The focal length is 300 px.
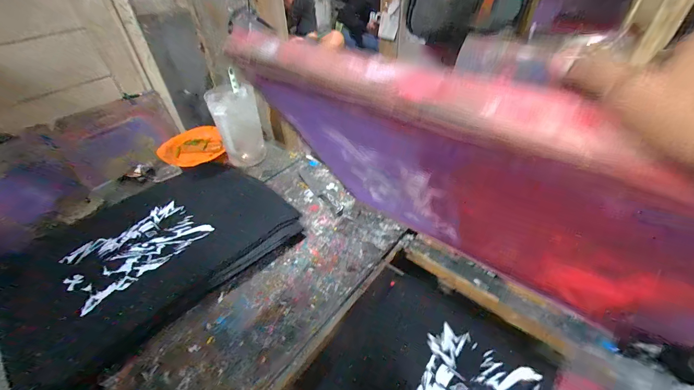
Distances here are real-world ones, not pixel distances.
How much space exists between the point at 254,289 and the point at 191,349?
0.144 metres

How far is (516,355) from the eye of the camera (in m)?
0.495

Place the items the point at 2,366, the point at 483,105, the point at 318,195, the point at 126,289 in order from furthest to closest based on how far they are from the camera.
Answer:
the point at 318,195 → the point at 126,289 → the point at 2,366 → the point at 483,105

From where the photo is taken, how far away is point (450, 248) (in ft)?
2.142

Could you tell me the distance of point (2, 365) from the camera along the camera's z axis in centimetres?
43.1

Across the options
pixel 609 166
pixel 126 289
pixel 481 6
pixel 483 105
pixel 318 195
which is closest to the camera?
pixel 609 166

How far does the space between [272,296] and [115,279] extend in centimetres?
31.1

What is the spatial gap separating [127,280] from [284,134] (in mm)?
594

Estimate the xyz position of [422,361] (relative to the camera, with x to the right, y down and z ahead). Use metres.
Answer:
(0.126, 0.279, 0.496)

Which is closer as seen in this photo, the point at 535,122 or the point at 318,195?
the point at 535,122

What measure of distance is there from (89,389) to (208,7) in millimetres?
1084

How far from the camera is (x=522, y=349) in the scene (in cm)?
50.2

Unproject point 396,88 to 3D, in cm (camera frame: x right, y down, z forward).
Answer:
(3.9, -8.5, 23.5)

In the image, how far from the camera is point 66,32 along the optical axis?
102.2cm

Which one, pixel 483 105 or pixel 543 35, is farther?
pixel 543 35

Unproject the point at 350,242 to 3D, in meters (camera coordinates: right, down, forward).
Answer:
(0.009, 0.111, 0.691)

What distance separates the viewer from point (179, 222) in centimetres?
68.4

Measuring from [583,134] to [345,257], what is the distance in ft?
1.766

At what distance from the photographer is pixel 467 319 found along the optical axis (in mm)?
543

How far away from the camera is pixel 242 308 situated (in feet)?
1.895

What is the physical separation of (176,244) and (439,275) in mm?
569

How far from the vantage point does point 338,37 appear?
2.084 meters
